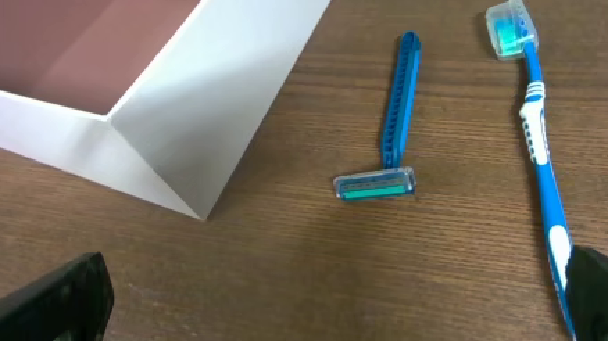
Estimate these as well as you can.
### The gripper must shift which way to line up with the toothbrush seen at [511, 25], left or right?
right

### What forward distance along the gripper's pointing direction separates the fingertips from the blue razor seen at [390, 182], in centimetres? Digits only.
11.1

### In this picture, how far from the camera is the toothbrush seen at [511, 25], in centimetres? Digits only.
26.0

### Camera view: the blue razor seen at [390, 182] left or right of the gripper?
right

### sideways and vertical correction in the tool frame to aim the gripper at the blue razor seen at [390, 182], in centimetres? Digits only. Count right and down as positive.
(3.0, 4.9)

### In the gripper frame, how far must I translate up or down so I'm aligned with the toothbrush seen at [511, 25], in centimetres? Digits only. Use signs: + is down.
-0.9

